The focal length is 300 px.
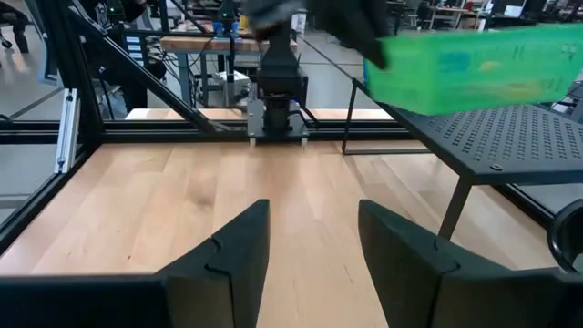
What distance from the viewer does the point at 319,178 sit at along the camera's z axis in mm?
517

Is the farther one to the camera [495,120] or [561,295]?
[495,120]

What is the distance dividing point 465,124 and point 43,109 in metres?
3.421

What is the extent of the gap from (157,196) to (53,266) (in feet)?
0.489

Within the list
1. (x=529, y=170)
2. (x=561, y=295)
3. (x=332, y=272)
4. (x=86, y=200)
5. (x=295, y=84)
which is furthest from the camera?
(x=295, y=84)

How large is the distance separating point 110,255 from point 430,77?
37.7 centimetres

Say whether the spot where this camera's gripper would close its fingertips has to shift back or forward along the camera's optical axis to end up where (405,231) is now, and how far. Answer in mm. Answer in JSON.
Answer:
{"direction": "back", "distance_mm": 30}

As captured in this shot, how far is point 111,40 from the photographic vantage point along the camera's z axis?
0.502 metres

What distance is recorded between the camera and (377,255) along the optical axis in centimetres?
9.0

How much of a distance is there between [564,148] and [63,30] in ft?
2.294

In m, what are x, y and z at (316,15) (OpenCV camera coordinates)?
(0.022, -0.125, 0.252)

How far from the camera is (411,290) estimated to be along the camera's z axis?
7.1 cm

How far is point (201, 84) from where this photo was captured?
2898 millimetres

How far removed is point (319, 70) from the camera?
14.563ft

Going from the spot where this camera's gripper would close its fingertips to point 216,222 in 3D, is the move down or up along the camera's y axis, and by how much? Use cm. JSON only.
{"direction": "down", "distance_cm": 6.4}

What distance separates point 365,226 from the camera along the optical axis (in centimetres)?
10.0

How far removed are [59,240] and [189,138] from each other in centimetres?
29.1

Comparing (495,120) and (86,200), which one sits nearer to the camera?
(495,120)

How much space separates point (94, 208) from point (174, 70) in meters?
1.724

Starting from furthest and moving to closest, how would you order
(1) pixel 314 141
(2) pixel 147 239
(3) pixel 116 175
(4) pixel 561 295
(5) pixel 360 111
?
(5) pixel 360 111 > (1) pixel 314 141 > (3) pixel 116 175 > (2) pixel 147 239 > (4) pixel 561 295

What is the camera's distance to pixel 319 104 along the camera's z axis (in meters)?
3.236

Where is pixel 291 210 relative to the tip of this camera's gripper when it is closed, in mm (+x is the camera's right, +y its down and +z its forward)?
(-9, 52, 328)

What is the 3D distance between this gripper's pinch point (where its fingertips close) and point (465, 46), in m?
0.157

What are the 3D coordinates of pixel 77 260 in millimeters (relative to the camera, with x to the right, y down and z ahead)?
(-244, 113, 338)

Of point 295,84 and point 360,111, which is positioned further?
point 360,111

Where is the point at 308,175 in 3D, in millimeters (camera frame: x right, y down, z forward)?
(32, 23, 521)

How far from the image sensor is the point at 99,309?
1.39 inches
